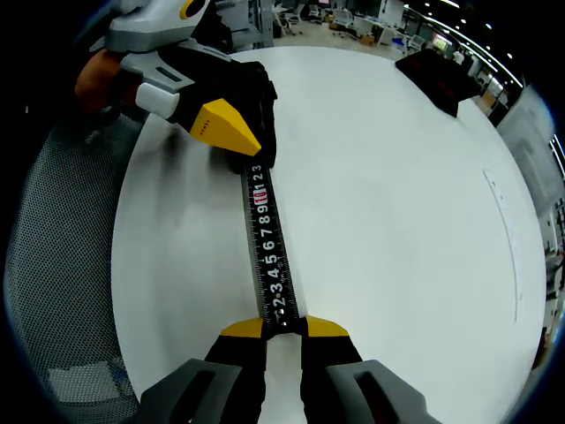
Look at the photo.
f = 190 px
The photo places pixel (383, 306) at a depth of 5.0 in.
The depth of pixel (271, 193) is 5.3 in.
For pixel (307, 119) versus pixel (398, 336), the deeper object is pixel (307, 119).
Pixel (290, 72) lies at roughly 9.4 in from the camera.
